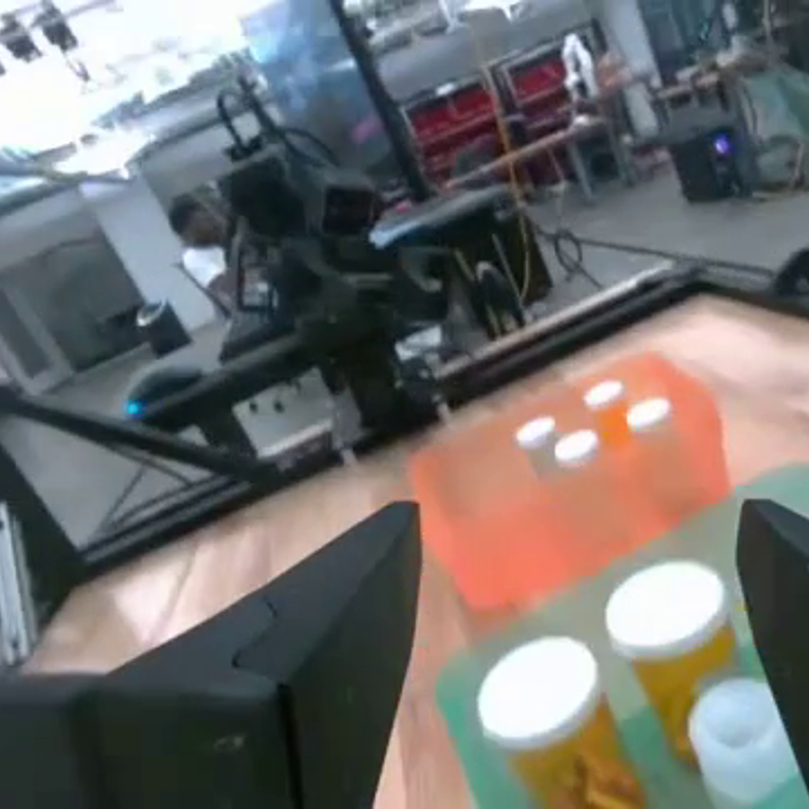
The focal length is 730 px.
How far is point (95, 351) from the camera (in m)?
4.488
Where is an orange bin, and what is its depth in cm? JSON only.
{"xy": [524, 529], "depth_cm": 40.7}
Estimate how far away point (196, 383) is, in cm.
116.1
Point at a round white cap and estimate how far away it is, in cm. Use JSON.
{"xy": [668, 603], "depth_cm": 26.5}
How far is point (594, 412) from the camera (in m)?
0.481
